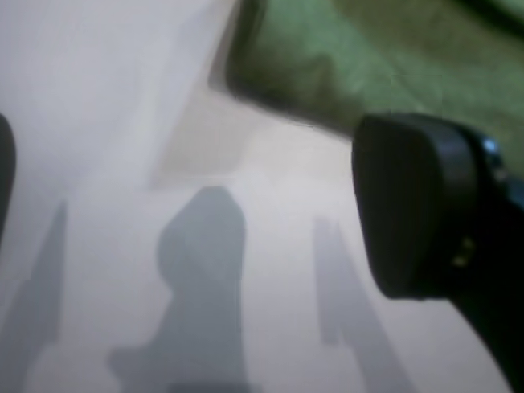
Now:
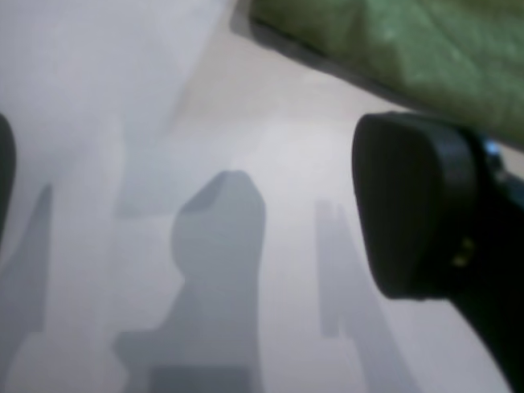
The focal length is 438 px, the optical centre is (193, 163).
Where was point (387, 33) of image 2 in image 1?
[354, 86]
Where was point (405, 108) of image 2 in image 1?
hidden
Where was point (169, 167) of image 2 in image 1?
[159, 210]
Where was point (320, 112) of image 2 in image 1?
[295, 161]
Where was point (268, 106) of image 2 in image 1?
[246, 154]
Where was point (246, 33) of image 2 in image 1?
[225, 90]
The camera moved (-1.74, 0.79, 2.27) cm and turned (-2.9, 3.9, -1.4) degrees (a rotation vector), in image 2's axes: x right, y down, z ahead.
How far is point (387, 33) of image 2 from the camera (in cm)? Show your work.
Same point in image 1: (354, 86)
Lens distortion: small
Corrected for the turn = (354, 86) rotated by (2.9, -3.9, 1.4) degrees = (324, 68)
Shift in x = 324 − 387 = -63 px
Pixels from centre = 324 − 193 = 131 px
Depth = (focal length × move right − pixels from centre × move ahead) / shift = (438 × (-1.74) − 131 × 2.27) / (-63) = (-762.12 − 297.37) / (-63) = -1059.49 / (-63) = 16.8 cm
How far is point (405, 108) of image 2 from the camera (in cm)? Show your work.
Same point in image 1: hidden, so can't triangulate
Estimated depth ≈ 16.4 cm
